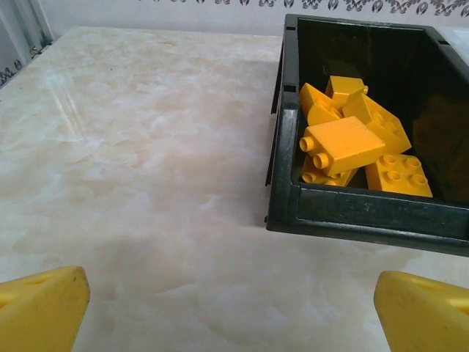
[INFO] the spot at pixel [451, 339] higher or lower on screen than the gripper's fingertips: Lower
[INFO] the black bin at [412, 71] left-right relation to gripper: Right
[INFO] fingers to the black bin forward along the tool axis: 0.183 m
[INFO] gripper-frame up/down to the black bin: Up by 0.048 m
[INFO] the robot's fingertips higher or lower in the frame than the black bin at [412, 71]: Lower
